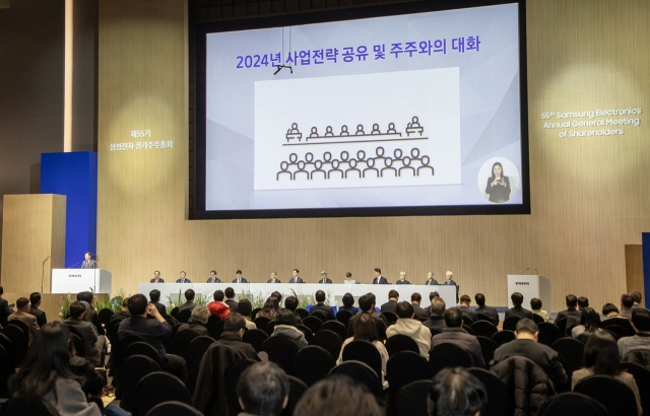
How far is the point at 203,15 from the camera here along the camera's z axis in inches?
659

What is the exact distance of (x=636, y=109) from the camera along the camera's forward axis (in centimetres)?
1332

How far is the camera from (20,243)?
1598 cm

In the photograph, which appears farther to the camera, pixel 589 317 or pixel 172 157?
pixel 172 157

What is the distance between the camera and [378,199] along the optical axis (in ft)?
48.8

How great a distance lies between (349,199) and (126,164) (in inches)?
238

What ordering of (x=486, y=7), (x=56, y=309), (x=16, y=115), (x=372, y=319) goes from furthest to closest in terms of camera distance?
(x=16, y=115), (x=486, y=7), (x=56, y=309), (x=372, y=319)

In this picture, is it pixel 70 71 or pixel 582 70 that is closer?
pixel 582 70

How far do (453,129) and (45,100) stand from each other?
10738 mm

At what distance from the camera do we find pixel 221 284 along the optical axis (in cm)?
1352

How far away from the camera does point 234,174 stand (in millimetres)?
15953

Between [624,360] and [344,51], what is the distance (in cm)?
1197

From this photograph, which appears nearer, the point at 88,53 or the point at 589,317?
the point at 589,317

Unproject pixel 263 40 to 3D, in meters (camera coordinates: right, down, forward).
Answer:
(-1.49, -4.06, 15.95)

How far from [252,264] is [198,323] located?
384 inches

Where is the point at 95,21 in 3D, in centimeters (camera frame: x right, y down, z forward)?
(-624, -508, 1797)

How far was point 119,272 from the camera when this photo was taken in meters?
16.7

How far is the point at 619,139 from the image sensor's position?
528 inches

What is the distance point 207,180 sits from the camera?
53.5 ft

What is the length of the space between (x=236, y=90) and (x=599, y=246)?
8945 millimetres

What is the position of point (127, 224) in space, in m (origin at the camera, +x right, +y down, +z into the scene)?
(-5.04, 0.43, 16.83)

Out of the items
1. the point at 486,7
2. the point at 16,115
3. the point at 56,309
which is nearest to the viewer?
the point at 56,309

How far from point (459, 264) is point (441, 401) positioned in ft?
41.0
